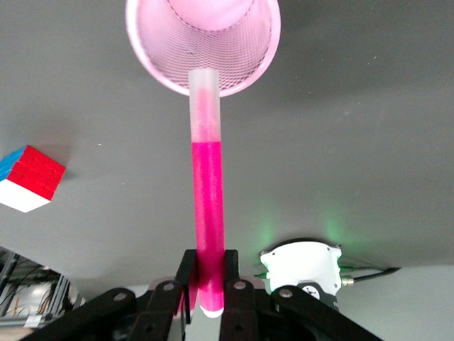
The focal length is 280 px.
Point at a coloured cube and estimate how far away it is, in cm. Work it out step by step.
Pixel: (30, 175)
Endpoints: (12, 207), (39, 152)
Size in the image = √((39 - 12)² + (207 - 152)²) = 61 px
Actual size ≈ 8.6 cm
Distance = focal length · actual size / size in the image = 280 · 8.6 / 61 = 39.5 cm
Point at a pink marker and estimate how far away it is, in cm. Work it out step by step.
Pixel: (203, 79)
Endpoints: (203, 69), (213, 316)
Size in the image = √((213 - 203)² + (316 - 69)²) = 247 px
Actual size ≈ 12.8 cm
Distance = focal length · actual size / size in the image = 280 · 12.8 / 247 = 14.5 cm
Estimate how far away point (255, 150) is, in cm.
38.2
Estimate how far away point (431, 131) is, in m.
0.358
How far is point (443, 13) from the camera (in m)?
0.248
